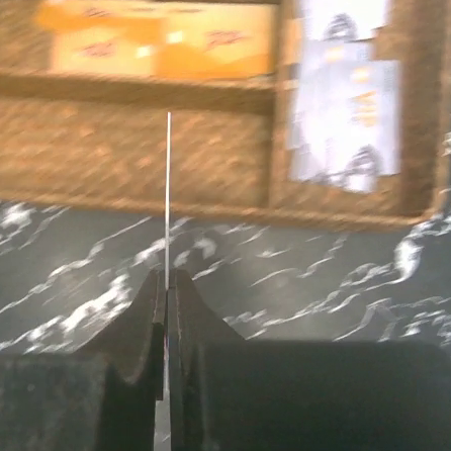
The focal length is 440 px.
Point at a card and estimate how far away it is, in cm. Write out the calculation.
Pixel: (219, 34)
Edges: (164, 40), (274, 42)
Apparent size = √((274 - 164)² + (42 - 40)²) = 110 px
Actual size ≈ 8.3 cm
Distance from the camera = focal length · actual size / apparent size = 440 · 8.3 / 110 = 33.2 cm
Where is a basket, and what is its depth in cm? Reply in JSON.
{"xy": [35, 136], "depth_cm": 35.4}
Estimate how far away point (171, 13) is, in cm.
33.7
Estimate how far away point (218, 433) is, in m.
0.03
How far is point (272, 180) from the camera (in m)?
0.28
